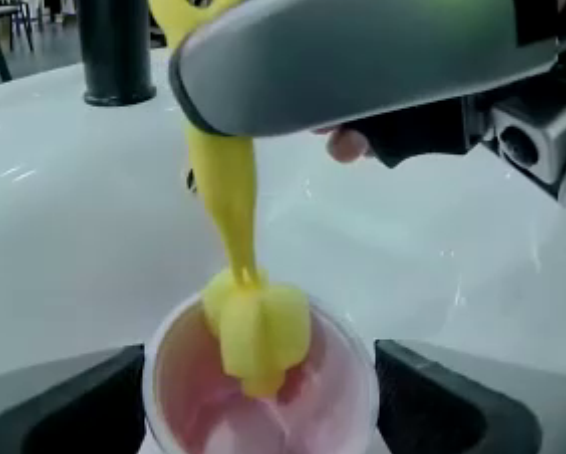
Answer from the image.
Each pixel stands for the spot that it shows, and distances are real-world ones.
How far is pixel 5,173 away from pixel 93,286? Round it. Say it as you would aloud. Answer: seven centimetres
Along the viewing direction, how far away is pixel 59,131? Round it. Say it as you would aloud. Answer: thirteen centimetres
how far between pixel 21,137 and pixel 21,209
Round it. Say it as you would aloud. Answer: five centimetres
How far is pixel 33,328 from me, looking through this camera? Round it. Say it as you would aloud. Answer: seven centimetres
